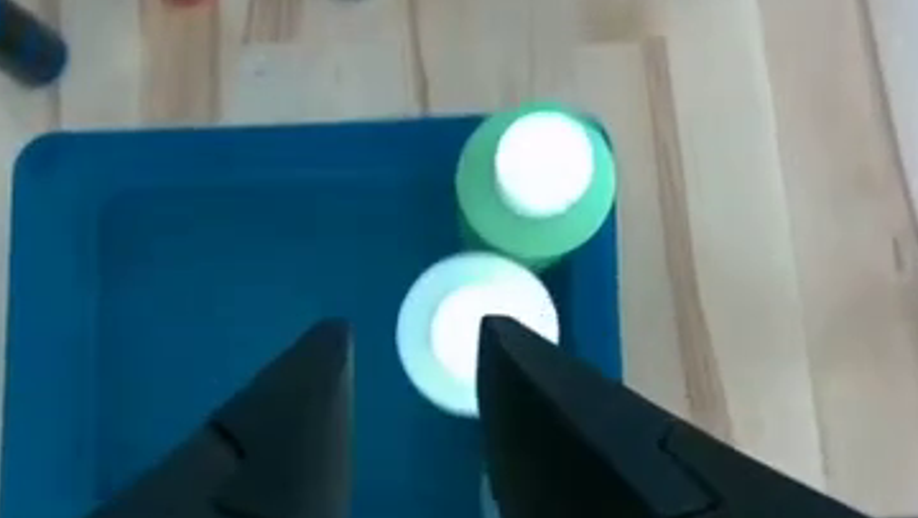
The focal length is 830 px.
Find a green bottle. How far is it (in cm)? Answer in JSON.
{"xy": [536, 182], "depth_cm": 23.3}
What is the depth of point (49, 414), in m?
0.377
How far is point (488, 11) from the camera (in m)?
0.413
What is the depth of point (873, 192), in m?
0.377
